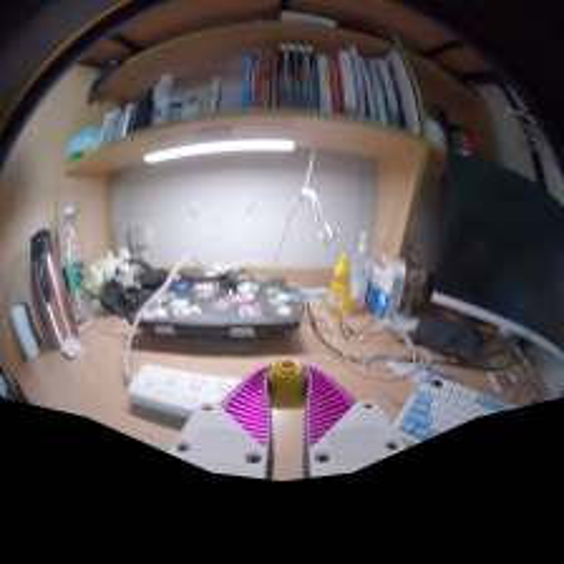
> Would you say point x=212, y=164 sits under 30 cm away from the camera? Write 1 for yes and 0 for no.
0
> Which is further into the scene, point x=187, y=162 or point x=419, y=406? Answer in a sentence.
I'd go with point x=187, y=162.
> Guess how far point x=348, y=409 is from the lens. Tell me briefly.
Close to 9.4 cm.
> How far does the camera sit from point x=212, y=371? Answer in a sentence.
I'd estimate 34.2 cm.
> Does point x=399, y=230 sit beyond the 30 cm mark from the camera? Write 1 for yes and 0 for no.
1
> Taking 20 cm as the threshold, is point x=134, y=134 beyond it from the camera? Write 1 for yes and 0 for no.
1
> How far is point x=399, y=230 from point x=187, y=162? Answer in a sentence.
They're about 74.6 cm apart.
